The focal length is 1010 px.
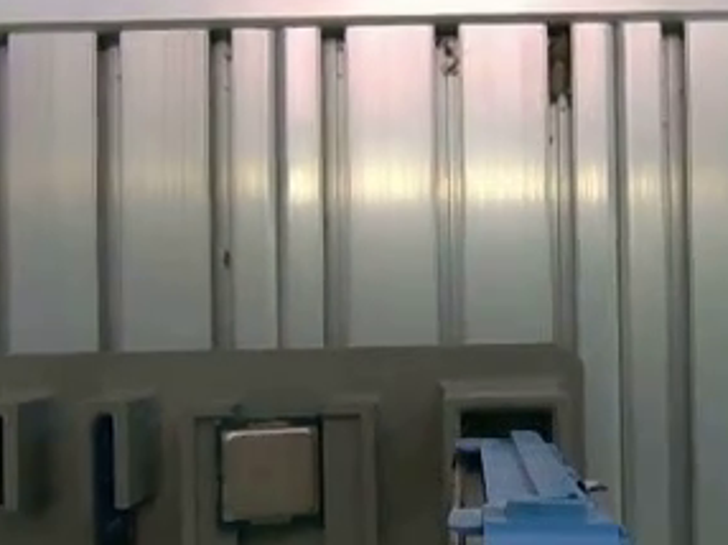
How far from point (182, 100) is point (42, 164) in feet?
0.179

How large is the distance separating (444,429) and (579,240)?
0.082 meters

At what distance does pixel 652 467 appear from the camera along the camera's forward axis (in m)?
0.345

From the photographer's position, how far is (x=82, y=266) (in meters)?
0.368

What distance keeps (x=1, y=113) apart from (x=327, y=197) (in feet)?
0.396

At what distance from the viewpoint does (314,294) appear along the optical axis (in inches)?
14.15

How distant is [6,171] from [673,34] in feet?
0.802

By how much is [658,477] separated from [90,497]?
0.622 ft

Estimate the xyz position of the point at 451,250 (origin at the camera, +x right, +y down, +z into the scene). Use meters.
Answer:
(0.032, -0.008, 0.357)

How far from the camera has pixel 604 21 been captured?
0.353m

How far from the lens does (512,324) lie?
35.2 cm

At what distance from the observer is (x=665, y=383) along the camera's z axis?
0.346m

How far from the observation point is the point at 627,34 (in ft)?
1.152

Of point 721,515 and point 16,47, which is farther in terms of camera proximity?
point 16,47

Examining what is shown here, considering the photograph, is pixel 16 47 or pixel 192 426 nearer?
pixel 192 426

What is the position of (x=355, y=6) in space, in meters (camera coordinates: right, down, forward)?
(-0.002, -0.094, 0.361)

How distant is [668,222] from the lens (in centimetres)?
35.1

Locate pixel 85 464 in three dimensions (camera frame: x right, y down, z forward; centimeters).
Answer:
(-8.8, 6.1, 33.1)

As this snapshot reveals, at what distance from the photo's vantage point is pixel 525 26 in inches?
13.98

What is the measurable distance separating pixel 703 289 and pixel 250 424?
164mm
